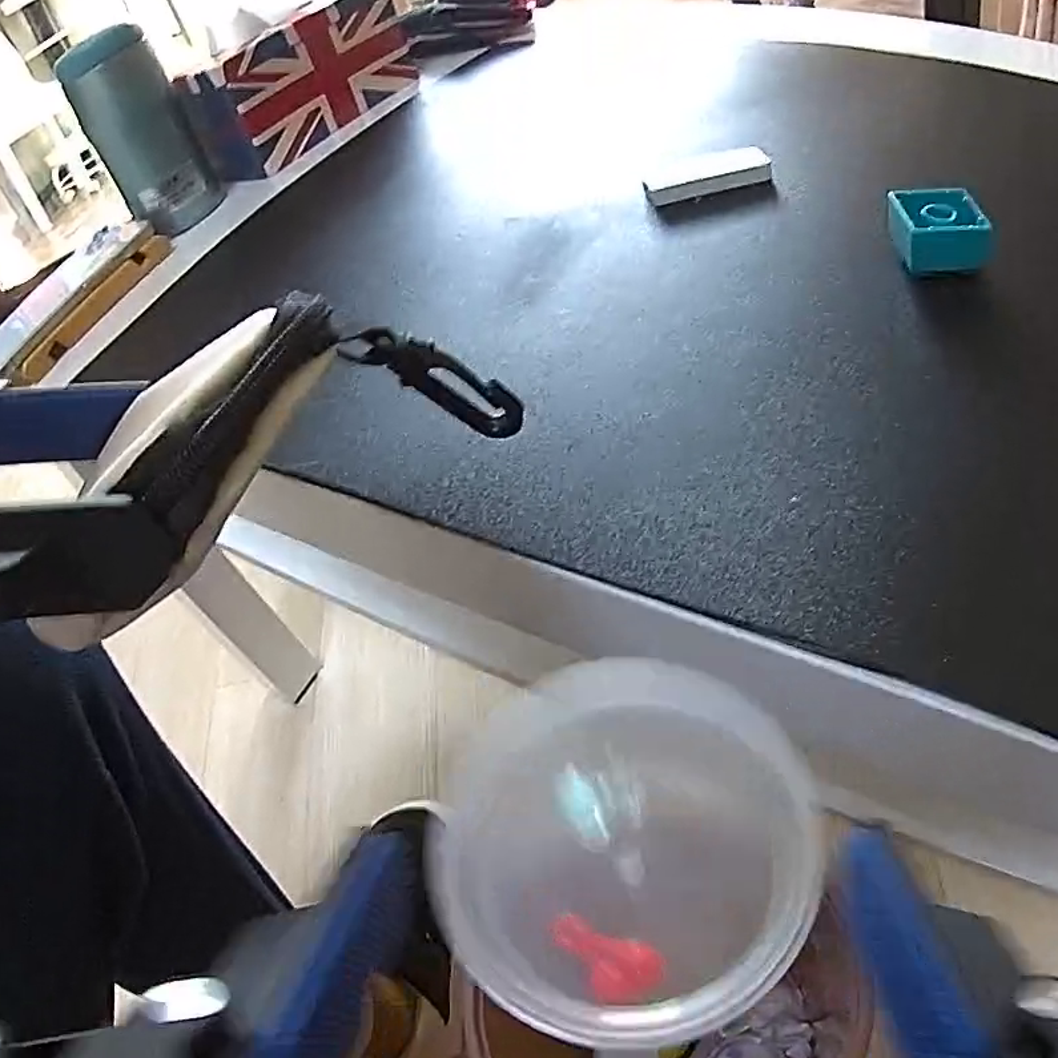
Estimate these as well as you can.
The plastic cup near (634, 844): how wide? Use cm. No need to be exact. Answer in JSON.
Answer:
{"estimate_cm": 5}
